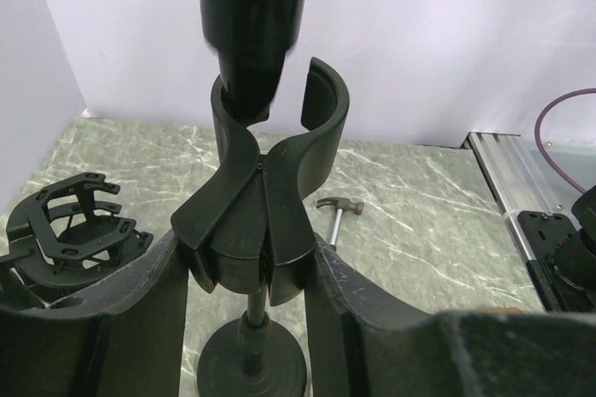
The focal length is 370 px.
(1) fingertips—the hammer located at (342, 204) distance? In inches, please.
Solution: 15.1 in
